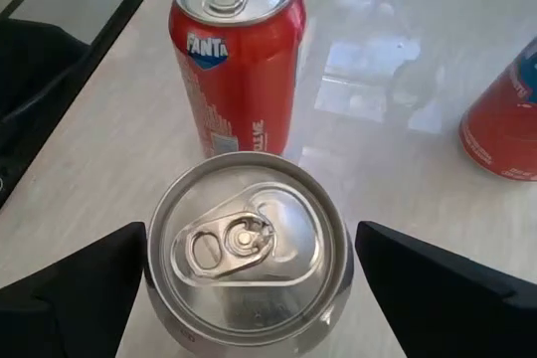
Prompt: How should the TCP move, along its own three axes, to reach the red can seen at (498, 129) in mm?
Response: 154 millimeters to the right / 15 millimeters up / 96 millimeters forward

